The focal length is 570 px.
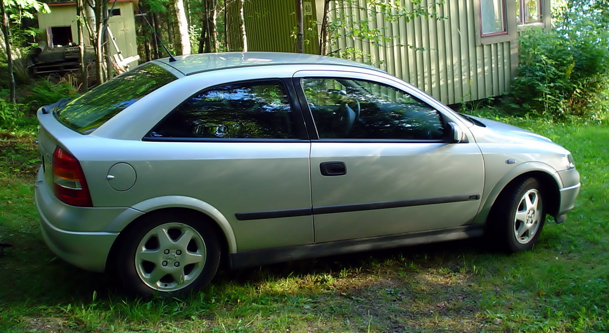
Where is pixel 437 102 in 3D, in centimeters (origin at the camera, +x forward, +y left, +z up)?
(459, -106, 51)

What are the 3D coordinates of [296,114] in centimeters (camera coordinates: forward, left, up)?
(409, 5, 37)

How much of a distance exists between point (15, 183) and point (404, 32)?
749 centimetres

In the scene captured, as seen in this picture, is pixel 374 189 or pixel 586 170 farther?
pixel 586 170

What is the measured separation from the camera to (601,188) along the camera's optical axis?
6.70m

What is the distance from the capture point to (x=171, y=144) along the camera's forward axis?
3.70 metres

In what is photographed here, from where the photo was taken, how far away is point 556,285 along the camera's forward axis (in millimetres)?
4293

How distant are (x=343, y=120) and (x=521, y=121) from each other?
25.5 feet

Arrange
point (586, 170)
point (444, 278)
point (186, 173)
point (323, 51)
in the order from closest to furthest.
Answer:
point (186, 173)
point (444, 278)
point (586, 170)
point (323, 51)

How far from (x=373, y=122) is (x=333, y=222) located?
0.85m

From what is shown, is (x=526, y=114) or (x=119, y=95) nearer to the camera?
(x=119, y=95)

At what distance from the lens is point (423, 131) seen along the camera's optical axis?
4488 millimetres

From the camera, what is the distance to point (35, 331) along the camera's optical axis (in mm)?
3398

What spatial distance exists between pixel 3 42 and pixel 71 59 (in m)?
1.95

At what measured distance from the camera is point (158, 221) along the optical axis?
3.68 m

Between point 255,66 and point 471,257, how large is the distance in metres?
2.45

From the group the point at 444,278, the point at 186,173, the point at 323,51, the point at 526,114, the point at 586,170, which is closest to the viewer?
the point at 186,173

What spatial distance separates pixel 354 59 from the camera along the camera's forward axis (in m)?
10.6

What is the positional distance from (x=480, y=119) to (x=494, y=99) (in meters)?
7.28

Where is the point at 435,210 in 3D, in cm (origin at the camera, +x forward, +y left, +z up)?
(448, -103, -34)

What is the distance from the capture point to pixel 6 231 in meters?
5.05

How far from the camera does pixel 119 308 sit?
3.68 metres

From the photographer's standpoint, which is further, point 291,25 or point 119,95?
point 291,25
